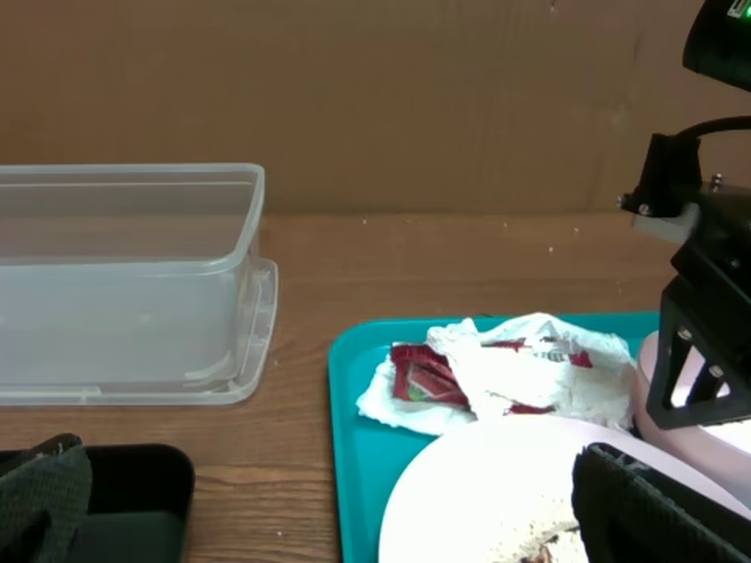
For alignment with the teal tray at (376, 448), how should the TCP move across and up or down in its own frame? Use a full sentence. Aligning the claw with the teal tray at (376, 448) in the gripper frame takes 0.025 m right and 0.149 m down.
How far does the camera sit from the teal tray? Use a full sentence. The z-distance from the camera to the teal tray is 0.303 m.
